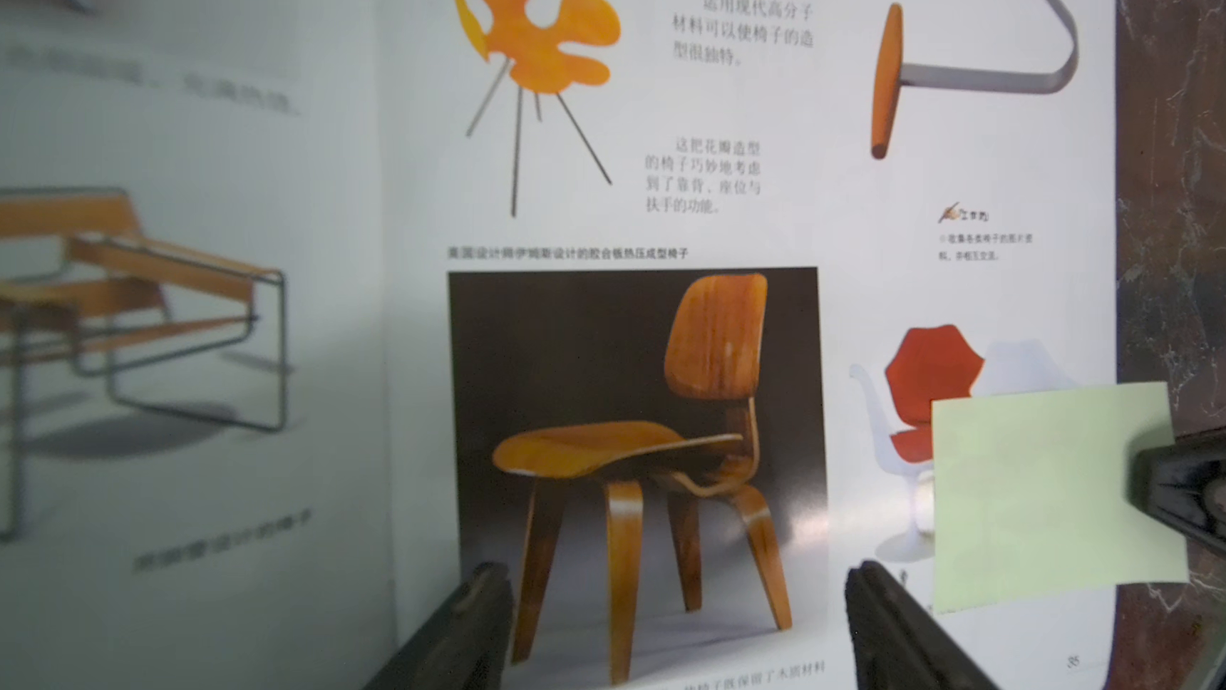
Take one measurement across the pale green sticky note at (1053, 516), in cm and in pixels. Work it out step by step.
Actual size ~ 6.0 cm
Opposite edges: (1040, 393), (1061, 591)
Size in pixels = sqrt((1061 - 1040)**2 + (591 - 393)**2) = 199 px
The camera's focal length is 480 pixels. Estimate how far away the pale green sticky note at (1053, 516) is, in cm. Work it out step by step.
Depth = focal length * actual size / size in pixels = 480 * 6.0 / 199 = 14.5 cm
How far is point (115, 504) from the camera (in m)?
0.071
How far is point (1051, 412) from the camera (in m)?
0.134
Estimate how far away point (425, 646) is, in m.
0.071
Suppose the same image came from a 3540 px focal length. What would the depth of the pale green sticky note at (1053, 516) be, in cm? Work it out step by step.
Depth = focal length * actual size / size in pixels = 3540 * 6.0 / 199 = 106.7 cm
